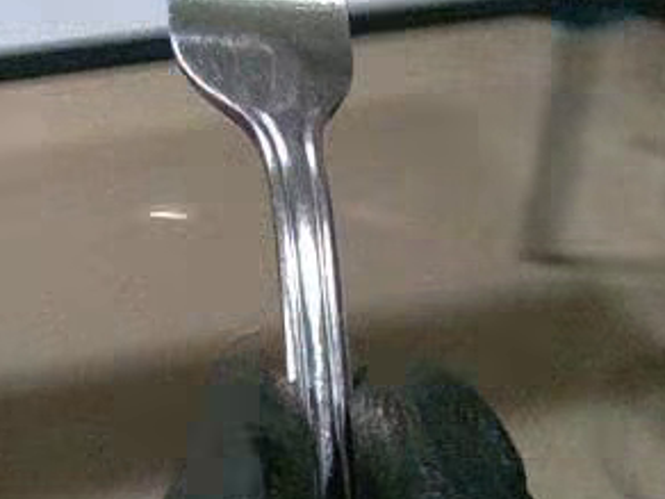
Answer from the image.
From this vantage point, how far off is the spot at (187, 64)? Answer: Roughly 0.120 m from the viewpoint.
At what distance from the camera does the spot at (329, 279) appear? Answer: Maybe 0.104 m.
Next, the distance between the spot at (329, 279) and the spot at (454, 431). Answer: Best guess: 0.031 m.
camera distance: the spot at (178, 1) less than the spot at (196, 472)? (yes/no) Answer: No
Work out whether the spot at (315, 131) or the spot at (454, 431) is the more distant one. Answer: The more distant is the spot at (315, 131).
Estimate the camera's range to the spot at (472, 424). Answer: It's about 0.080 m away.
